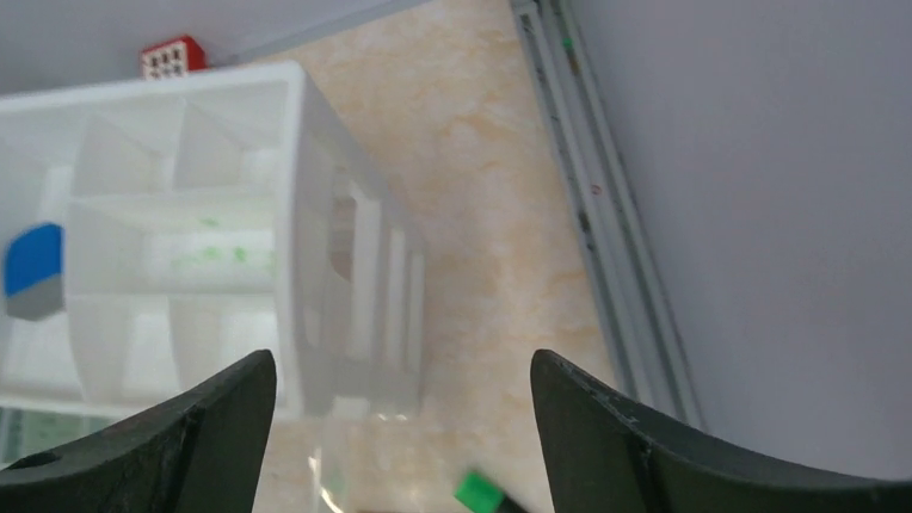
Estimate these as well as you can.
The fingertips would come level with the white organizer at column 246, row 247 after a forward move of 128 mm.
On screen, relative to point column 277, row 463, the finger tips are higher.
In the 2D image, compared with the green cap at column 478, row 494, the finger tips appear higher.
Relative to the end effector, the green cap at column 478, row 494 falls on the right.
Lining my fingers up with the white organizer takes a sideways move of 93 mm left.
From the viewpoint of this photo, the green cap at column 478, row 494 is 420 mm away.
